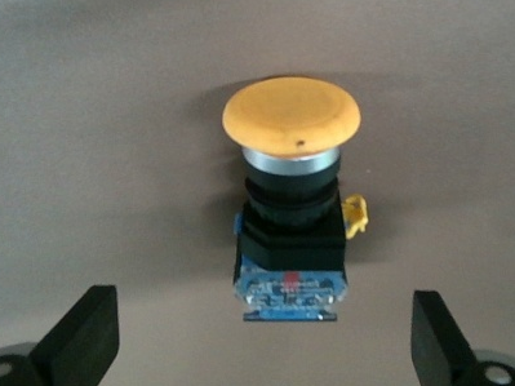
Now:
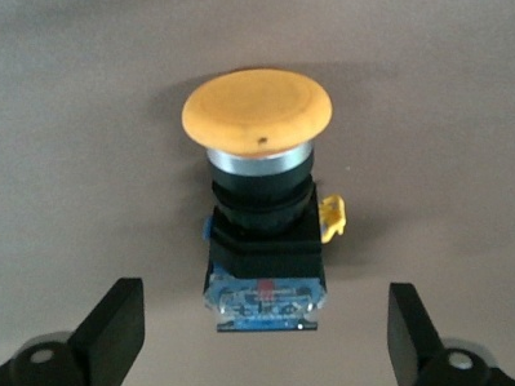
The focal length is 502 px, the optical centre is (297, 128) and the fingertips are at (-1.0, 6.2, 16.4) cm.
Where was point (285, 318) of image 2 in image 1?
[308, 309]
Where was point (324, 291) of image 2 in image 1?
[345, 284]
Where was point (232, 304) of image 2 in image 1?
[259, 294]
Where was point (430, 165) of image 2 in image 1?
[445, 169]
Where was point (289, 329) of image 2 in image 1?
[311, 320]
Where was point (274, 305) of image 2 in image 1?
[298, 296]
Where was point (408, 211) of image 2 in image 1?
[424, 210]
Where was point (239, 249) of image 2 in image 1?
[269, 243]
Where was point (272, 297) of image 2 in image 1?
[297, 289]
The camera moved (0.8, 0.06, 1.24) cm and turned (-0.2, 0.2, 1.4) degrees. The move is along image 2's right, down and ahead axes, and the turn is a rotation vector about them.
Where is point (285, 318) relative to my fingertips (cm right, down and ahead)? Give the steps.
Match in image 1: (308, 309)
Lens distortion: small
With the camera's turn undone = (308, 309) rotated by (0.2, -0.2, -1.4) degrees = (311, 307)
Parallax in x = 311 - 285 = 26 px
Pixels from centre = 311 - 297 = 14 px
Depth = (focal length · move right - pixels from centre · move ahead) / parallax = (502 · 0.8 - 14 · 1.24) / 26 = (401.6 - 17.36) / 26 = 384.24 / 26 = 14.8 cm
Right of the camera = (x - centre x) · depth / focal length = (285 - 297) · 14.8 / 502 = -0.4 cm
Down from the camera = (y - centre y) · depth / focal length = (318 - 128) · 14.8 / 502 = 5.6 cm
Offset = (right, down, depth) - fingertips = (-0.4, 5.6, 14.8) - (-1.0, 6.2, 16.4) = (0.6, -0.6, -1.6) cm
Between the fingers? yes
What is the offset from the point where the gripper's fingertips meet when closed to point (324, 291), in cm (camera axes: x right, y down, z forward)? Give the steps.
Match in image 1: (345, 284)
Lens distortion: small
With the camera's turn undone = (345, 284) rotated by (0.2, -0.2, -1.4) degrees = (347, 281)
Parallax in x = 347 - 324 = 23 px
Pixels from centre = 347 - 297 = 50 px
Depth = (focal length · move right - pixels from centre · move ahead) / parallax = (502 · 0.8 - 50 · 1.24) / 23 = (401.6 - 62) / 23 = 339.6 / 23 = 14.8 cm
Right of the camera = (x - centre x) · depth / focal length = (324 - 297) · 14.8 / 502 = 0.8 cm
Down from the camera = (y - centre y) · depth / focal length = (291 - 128) · 14.8 / 502 = 4.8 cm
Offset = (right, down, depth) - fingertips = (0.8, 4.8, 14.8) - (-1.0, 6.2, 16.4) = (1.8, -1.4, -1.6) cm
Between the fingers? maybe
